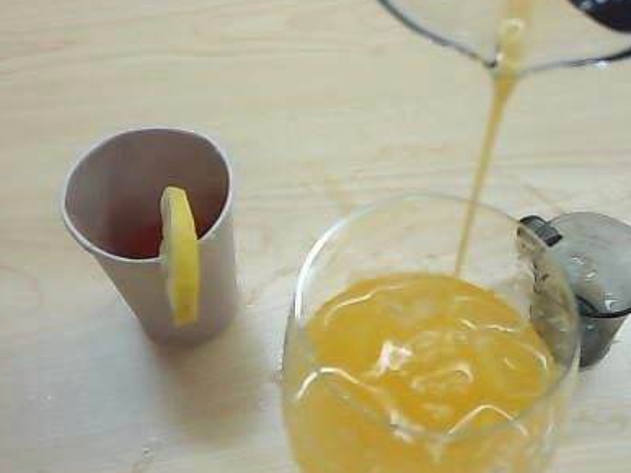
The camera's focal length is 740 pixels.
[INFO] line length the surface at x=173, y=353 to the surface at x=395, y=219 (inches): 8.7
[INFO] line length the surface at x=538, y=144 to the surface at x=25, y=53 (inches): 13.5
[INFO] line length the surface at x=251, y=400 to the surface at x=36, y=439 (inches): 4.0
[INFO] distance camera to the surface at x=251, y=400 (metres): 0.364
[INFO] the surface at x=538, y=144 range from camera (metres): 0.459
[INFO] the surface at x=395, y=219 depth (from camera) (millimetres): 190
